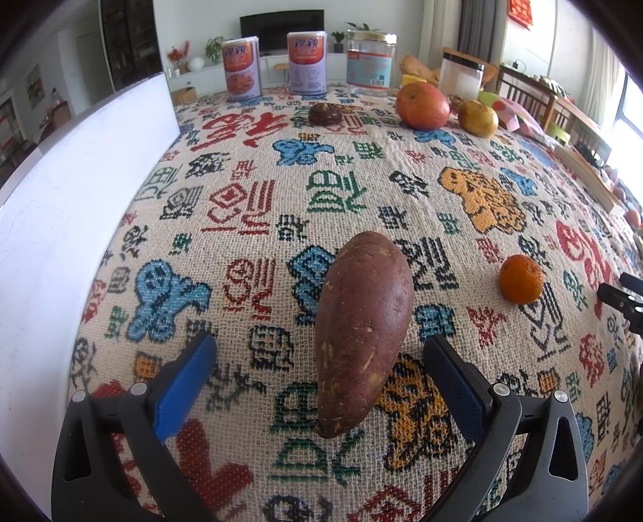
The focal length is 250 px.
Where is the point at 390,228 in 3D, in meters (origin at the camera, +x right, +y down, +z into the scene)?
(0.048, -0.024, 0.158)

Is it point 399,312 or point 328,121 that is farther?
point 328,121

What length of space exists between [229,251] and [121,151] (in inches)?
6.27

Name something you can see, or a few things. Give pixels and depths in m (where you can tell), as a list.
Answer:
- red apple (422, 105): 0.223 m
- white board (80, 209)
- yellow pear (478, 119): 0.254 m
- small orange (521, 278): 0.109 m
- glass jar (370, 60)
- reddish-brown sweet potato (364, 329): 0.079 m

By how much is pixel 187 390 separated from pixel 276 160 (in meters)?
0.20

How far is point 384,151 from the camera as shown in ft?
0.72

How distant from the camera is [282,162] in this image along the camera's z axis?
0.681ft

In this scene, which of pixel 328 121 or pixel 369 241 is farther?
pixel 328 121

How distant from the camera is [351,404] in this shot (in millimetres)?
70

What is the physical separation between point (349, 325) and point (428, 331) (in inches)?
2.33

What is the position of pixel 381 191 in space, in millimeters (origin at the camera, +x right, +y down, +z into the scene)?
(49, -57, 181)

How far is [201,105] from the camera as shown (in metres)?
0.36

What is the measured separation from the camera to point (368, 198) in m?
0.18

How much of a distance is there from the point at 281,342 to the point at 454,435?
9.6cm

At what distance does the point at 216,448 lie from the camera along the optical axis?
0.266 feet

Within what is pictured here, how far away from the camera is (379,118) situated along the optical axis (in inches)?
10.96

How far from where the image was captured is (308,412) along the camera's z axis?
94 mm

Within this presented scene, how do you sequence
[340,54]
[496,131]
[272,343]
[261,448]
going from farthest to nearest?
1. [340,54]
2. [496,131]
3. [272,343]
4. [261,448]
